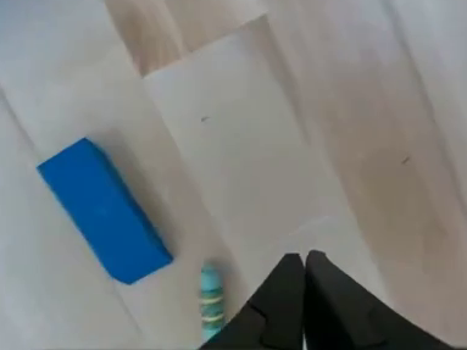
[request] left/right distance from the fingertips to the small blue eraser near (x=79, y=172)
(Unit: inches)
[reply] left: 2.8
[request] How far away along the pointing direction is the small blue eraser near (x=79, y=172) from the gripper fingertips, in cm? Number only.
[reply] 2.7
